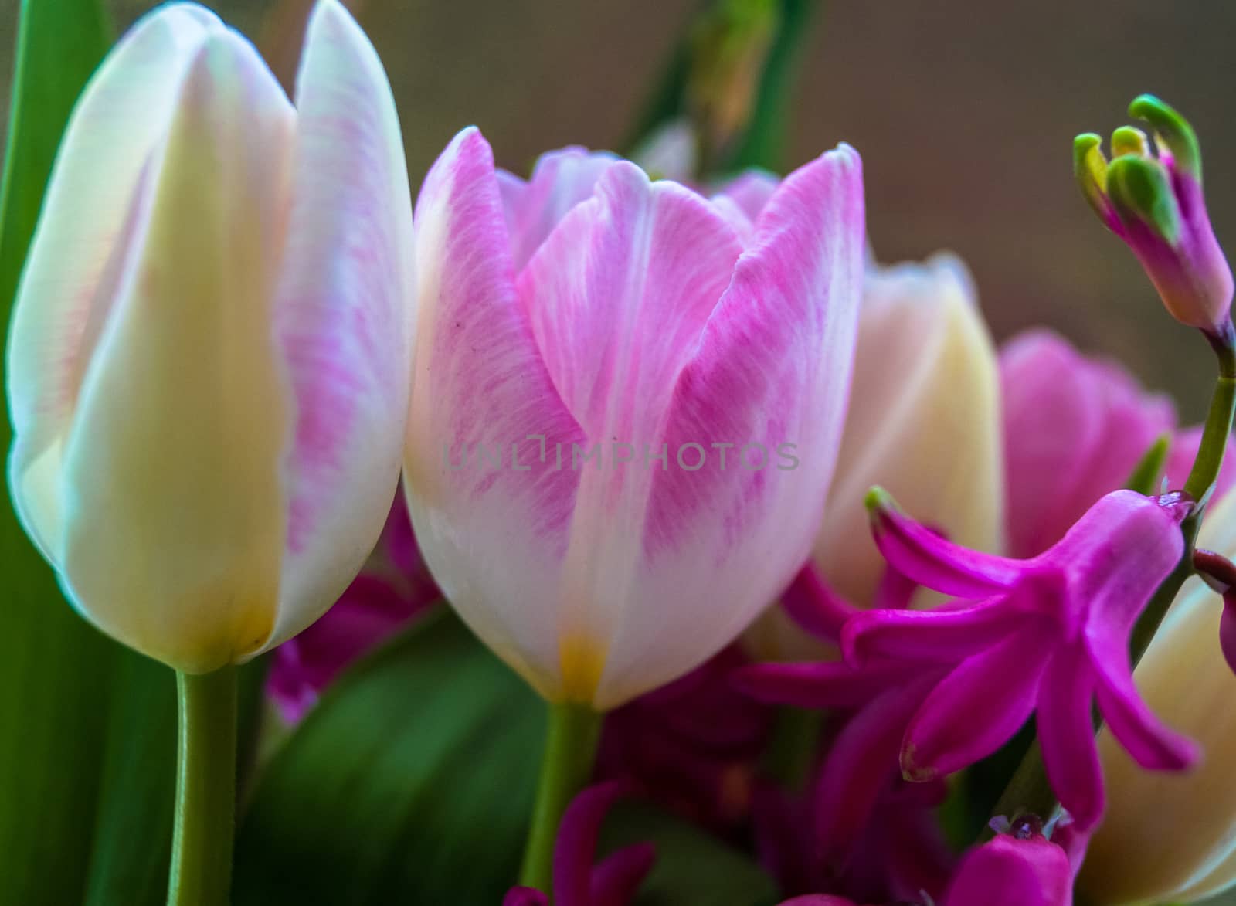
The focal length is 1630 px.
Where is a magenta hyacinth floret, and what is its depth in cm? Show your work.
Position in the image: (1030, 644)
Endpoints: (850, 661), (1166, 578)
Size in the image = √((1166 - 850)² + (661 - 578)²) = 327 px
True size ≈ 2.8 cm
Distance from the camera = focal length × true size / size in the image = 1630 × 2.8 / 327 = 14.0 cm
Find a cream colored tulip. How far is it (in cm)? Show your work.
Position in the image: (910, 432)
Endpoints: (817, 655), (966, 269)
Size in the image = √((966 - 817)² + (655 - 269)²) = 414 px
True size ≈ 5.0 cm
Distance from the camera = focal length × true size / size in the image = 1630 × 5.0 / 414 = 19.7 cm
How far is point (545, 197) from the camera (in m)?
0.159
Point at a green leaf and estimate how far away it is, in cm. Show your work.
Position in the image: (436, 794)
Endpoints: (266, 771), (770, 883)
Size in the image = √((770 - 266)² + (883 - 771)²) = 516 px
True size ≈ 5.9 cm
Distance from the camera = focal length × true size / size in the image = 1630 × 5.9 / 516 = 18.6 cm
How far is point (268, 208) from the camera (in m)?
0.130
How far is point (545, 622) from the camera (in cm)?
15.1
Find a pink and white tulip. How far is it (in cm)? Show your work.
Position in the image: (622, 391)
Endpoints: (562, 697), (671, 183)
Size in the image = √((671 - 562)² + (697 - 183)²) = 525 px
True size ≈ 4.7 cm
Distance from the camera = focal length × true size / size in the image = 1630 × 4.7 / 525 = 14.6 cm
